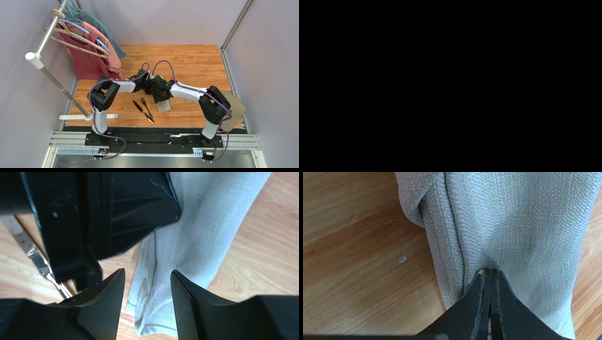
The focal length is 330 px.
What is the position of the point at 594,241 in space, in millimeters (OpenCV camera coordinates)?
(108, -11, 237)

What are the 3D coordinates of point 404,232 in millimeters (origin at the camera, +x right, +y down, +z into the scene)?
(-17, -8, 118)

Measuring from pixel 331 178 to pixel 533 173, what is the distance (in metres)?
0.07

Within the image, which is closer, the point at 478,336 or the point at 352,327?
the point at 478,336

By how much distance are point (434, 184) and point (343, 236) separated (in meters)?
0.03

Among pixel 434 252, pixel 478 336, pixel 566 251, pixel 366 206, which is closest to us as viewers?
pixel 478 336

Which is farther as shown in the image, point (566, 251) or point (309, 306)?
point (566, 251)

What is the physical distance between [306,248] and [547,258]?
0.322ft

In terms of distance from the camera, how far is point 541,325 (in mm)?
85

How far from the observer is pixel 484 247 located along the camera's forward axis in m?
0.13

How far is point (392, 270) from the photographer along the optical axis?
0.12 meters

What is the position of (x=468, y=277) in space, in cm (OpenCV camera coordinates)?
(0.7, 0.9, 13.1)

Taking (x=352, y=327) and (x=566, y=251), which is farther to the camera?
(x=566, y=251)

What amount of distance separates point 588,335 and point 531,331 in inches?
11.63

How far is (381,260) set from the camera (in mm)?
117

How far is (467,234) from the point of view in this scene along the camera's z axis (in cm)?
11.9

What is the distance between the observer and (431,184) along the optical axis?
103 millimetres

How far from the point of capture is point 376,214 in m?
0.11

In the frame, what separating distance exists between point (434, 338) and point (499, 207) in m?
0.09

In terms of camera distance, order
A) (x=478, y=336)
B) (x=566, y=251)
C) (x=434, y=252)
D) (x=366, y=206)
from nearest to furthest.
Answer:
(x=478, y=336), (x=366, y=206), (x=434, y=252), (x=566, y=251)

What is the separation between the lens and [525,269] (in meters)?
0.15

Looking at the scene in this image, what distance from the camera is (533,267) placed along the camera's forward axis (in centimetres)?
14.9

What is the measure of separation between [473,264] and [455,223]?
0.02m
